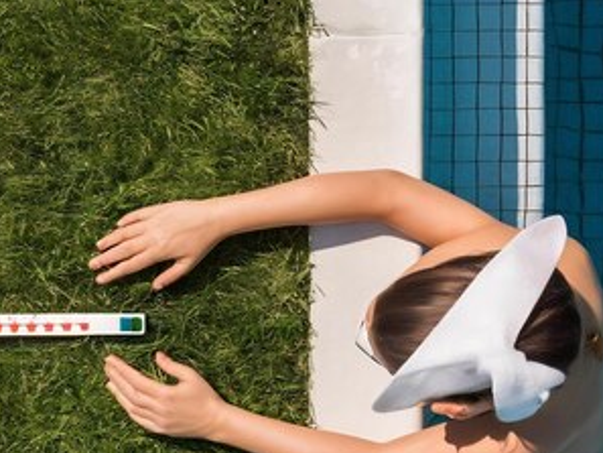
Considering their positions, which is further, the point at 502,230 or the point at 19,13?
the point at 19,13

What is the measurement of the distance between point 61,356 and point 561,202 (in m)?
1.60

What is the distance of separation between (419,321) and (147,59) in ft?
4.85

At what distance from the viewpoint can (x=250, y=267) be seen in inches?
162

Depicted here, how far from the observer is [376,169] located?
3.92 m

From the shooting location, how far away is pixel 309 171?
4.13 m

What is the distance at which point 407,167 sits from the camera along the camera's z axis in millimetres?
3913

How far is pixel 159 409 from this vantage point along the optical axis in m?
4.01

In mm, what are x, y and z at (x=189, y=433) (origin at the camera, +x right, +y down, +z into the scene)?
(-301, 560, 4009)

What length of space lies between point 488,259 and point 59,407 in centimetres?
154

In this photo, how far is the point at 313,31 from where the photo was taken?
413 centimetres

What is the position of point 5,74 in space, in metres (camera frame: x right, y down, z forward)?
(-0.84, -0.43, 4.30)

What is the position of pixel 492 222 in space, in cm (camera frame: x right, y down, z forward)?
(47, -1, 365)

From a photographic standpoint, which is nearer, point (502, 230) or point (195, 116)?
point (502, 230)

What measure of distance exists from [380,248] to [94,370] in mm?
891

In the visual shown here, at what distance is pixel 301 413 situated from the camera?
4.12m

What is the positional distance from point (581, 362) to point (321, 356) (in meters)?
0.94

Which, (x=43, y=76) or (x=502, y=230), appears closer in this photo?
(x=502, y=230)

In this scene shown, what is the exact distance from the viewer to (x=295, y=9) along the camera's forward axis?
4.18 meters

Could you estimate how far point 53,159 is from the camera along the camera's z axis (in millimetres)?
4259

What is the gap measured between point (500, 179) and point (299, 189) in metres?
0.56
